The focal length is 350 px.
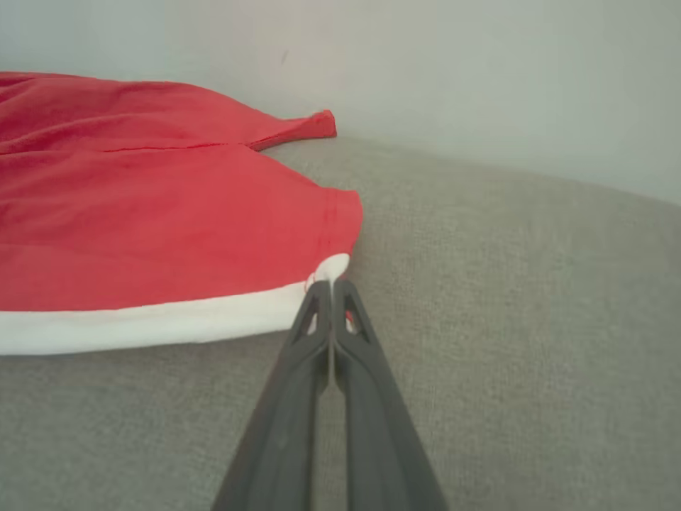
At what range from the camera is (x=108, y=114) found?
0.29m

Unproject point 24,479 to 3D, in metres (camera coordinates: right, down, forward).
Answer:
(-0.142, 0.100, 0.144)

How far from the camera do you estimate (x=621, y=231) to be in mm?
276

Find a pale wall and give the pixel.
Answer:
(459, 70)

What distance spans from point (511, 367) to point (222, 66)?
45.4 cm

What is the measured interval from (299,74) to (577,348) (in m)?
0.40

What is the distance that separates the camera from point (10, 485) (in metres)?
0.14

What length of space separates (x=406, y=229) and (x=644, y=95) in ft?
0.98

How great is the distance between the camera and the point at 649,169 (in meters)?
0.38

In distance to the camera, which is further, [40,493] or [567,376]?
[567,376]

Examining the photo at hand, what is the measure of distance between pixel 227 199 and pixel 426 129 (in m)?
0.28

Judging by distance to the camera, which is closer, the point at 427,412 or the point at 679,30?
the point at 427,412

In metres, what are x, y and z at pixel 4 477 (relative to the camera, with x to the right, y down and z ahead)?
(-0.151, 0.100, 0.143)

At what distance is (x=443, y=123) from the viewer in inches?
16.32

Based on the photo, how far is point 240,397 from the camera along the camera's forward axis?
0.552 ft

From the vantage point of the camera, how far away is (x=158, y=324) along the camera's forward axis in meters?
0.18

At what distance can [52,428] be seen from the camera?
0.515ft

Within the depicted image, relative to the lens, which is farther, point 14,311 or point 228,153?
point 228,153
